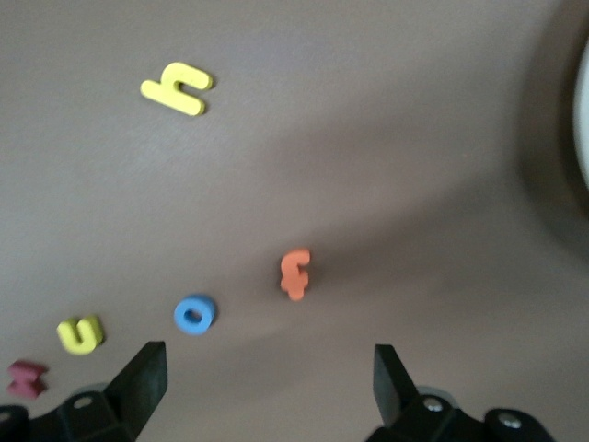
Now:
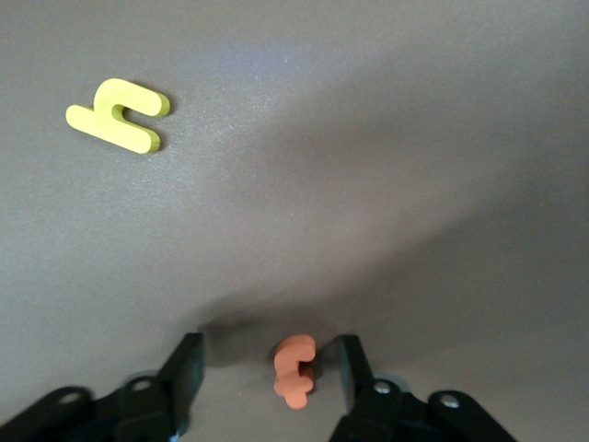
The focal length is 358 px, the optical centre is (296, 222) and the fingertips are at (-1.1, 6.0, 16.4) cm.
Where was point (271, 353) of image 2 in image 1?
[279, 260]
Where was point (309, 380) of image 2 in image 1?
[306, 279]
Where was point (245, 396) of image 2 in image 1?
[259, 292]
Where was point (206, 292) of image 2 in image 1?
[233, 216]
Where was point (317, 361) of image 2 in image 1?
[310, 264]
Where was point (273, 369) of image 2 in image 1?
[280, 271]
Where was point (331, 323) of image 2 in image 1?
[322, 240]
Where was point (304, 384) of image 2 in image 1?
[302, 282]
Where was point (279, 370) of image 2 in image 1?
[284, 272]
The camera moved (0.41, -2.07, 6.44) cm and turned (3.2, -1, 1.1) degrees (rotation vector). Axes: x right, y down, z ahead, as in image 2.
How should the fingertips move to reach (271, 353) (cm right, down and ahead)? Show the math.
Match in image 1: (279, 260)
Lens distortion: small
Without the rotation = (279, 260) rotated by (-3.2, 1, -1.1) degrees = (286, 281)
Shift in y = 281 − 353 = -72 px
Pixels from centre = 281 − 222 = 59 px
Depth = (focal length × move down − pixels from centre × move ahead) / shift = (358 × (-2.07) − 59 × 6.44) / (-72) = (-741.06 − 379.96) / (-72) = -1121.02 / (-72) = 15.6 cm
Right of the camera = (x − centre x) × depth / focal length = (271 − 296) × 15.6 / 358 = -1.1 cm
Down from the camera = (y − centre y) × depth / focal length = (353 − 222) × 15.6 / 358 = 5.7 cm
Offset = (right, down, depth) − fingertips = (-1.1, 5.7, 15.6) − (-1.1, 6.0, 16.4) = (0.0, -0.3, -0.8) cm
If I closed now, would that point be between the fingertips? yes
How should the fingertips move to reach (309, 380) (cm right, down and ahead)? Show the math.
Match in image 1: (306, 279)
Lens distortion: small
Without the rotation = (306, 279) rotated by (-3.2, 1, -1.1) degrees = (314, 299)
Shift in y = 299 − 380 = -81 px
Pixels from centre = 299 − 222 = 77 px
Depth = (focal length × move down − pixels from centre × move ahead) / shift = (358 × (-2.07) − 77 × 6.44) / (-81) = (-741.06 − 495.88) / (-81) = -1236.94 / (-81) = 15.3 cm
Right of the camera = (x − centre x) × depth / focal length = (309 − 296) × 15.3 / 358 = 0.6 cm
Down from the camera = (y − centre y) × depth / focal length = (380 − 222) × 15.3 / 358 = 6.8 cm
Offset = (right, down, depth) − fingertips = (0.6, 6.8, 15.3) − (-1.1, 6.0, 16.4) = (1.7, 0.8, -1.1) cm
If I closed now, would that point be between the fingertips? yes
